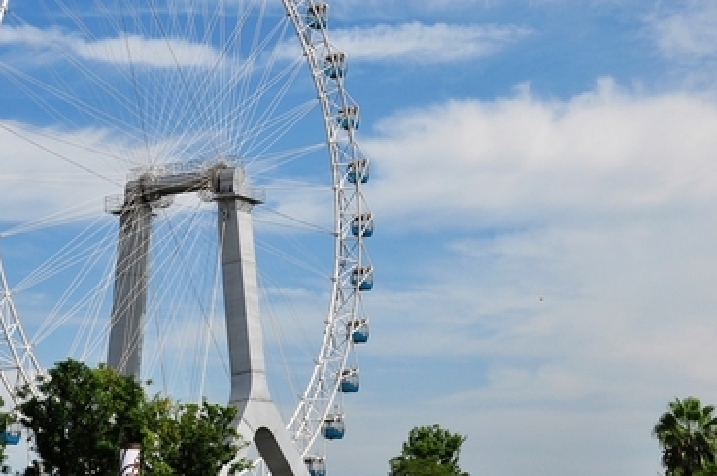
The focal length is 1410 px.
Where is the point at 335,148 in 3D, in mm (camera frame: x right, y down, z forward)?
(-1082, -4121, 65047)

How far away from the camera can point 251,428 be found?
195ft

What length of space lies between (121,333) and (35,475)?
9.22 meters

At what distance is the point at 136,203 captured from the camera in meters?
53.6

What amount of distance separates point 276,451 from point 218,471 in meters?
15.1

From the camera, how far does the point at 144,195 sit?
5349cm

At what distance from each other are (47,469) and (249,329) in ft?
45.1

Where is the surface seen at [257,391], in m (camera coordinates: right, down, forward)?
(-4.28, 6.48, 59.77)

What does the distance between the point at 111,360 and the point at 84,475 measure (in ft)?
31.7

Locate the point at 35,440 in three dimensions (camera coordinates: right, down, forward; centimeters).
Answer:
(-1082, 678, 4724)

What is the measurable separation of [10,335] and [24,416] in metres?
4.07

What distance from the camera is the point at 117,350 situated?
55704mm

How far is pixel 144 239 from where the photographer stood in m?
54.0

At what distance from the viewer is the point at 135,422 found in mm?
46607

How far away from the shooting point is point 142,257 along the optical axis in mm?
54377

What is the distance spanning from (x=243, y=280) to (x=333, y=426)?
1113 centimetres

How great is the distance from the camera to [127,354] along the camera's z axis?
55.4m

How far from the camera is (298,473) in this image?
6394cm
